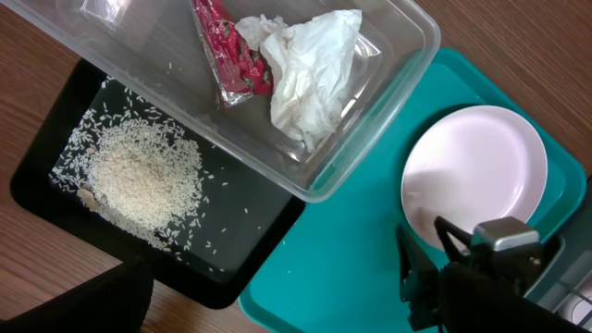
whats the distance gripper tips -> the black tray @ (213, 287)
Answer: The distance from the fingertips to the black tray @ (213, 287) is 33.5 centimeters.
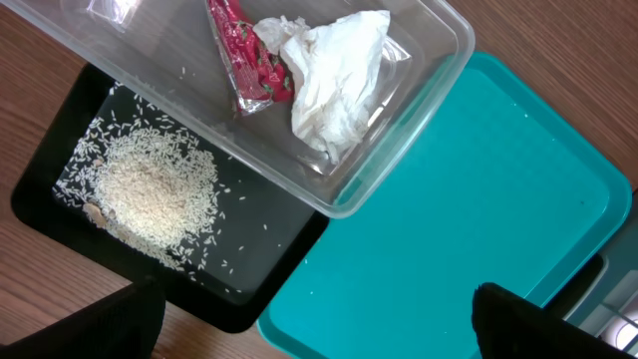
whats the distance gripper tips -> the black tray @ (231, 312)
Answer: The distance from the fingertips to the black tray @ (231, 312) is 33.4 centimeters.
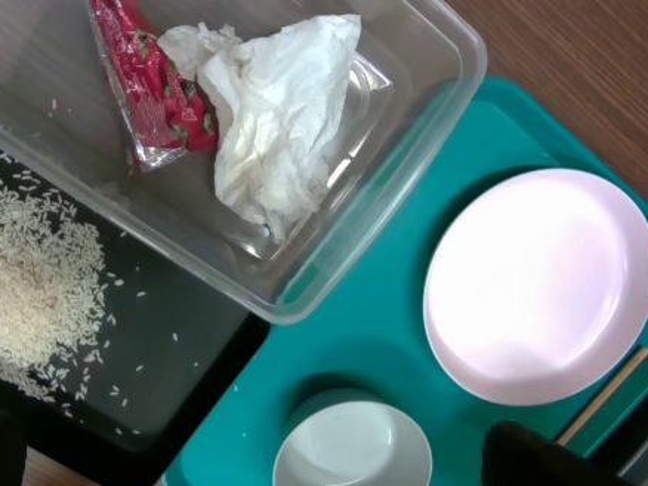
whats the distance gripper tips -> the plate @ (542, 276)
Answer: The distance from the fingertips to the plate @ (542, 276) is 36.9 centimeters.
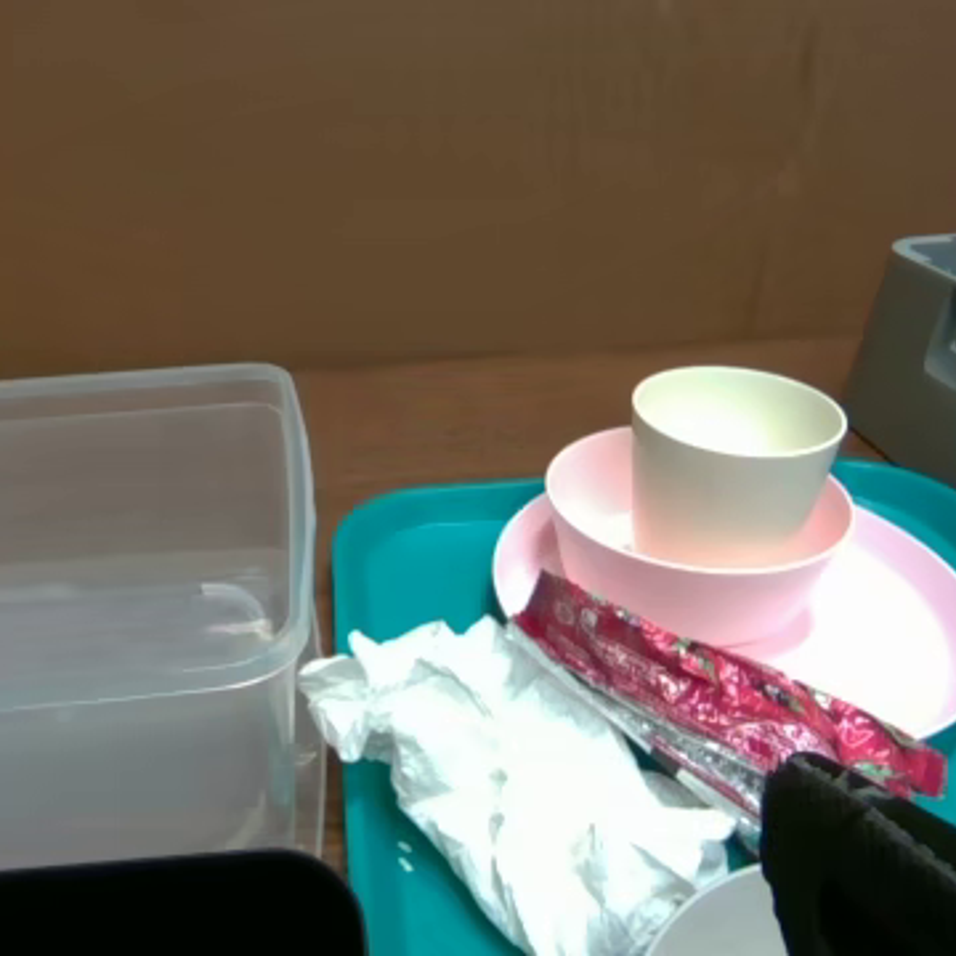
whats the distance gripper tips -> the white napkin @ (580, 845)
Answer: The distance from the fingertips to the white napkin @ (580, 845) is 18.0 centimeters.
